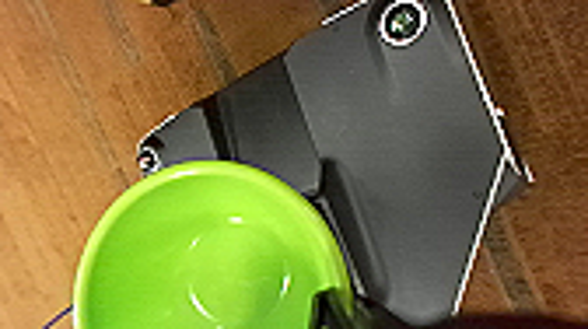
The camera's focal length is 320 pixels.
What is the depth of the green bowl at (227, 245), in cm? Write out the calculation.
True span ~ 11.8 cm
Edges: (85, 245), (337, 245)
Span in the image = 337 - 85 = 252 px
Depth = focal length * true span / span in the image = 320 * 11.8 / 252 = 15.0 cm
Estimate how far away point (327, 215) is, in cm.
43.4
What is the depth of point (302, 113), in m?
0.480
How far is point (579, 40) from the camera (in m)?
0.525
